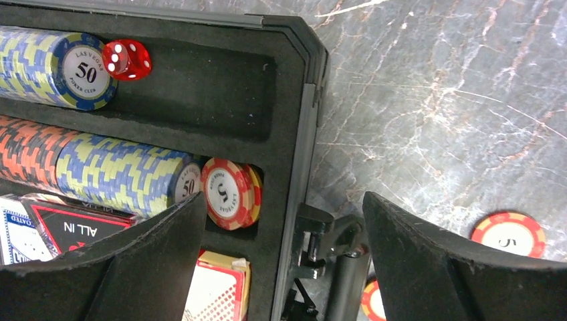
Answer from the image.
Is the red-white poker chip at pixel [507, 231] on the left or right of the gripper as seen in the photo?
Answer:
Right
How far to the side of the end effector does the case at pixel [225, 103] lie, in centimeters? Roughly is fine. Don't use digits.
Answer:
Left by three centimetres
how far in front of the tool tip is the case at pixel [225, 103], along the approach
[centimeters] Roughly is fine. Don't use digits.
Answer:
Five centimetres
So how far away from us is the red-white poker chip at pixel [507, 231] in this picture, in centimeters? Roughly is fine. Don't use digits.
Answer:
Seventeen centimetres
